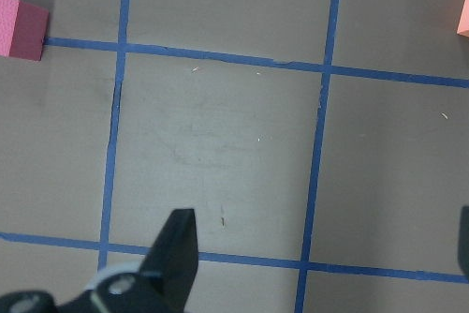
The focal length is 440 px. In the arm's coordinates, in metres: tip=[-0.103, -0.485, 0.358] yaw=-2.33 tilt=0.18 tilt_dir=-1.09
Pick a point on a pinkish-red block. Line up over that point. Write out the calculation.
Pinkish-red block: pixel (17, 22)
Going straight down, the gripper lands at: (295, 132)
Error right in the image ≈ -0.285 m
Error up in the image ≈ 0.123 m
Image right, in the arm's axes = (cos(yaw), sin(yaw)) = (cos(-2.33), sin(-2.33)) = (-0.688, -0.725)
Image up, in the arm's axes = (-sin(yaw), cos(yaw)) = (0.725, -0.688)
Move = error right × image right + error up × image up = -0.285 × (-0.688, -0.725) + 0.123 × (0.725, -0.688) = (0.285, 0.122) m
Target = tip + move = (-0.103, -0.485) + (0.285, 0.122) = (0.182, -0.363) m
Length of the move = √(0.285² + 0.122²) = 0.310 m
Already lined up (within 0.02 m)? 0.310 ≥ 0.02, so no
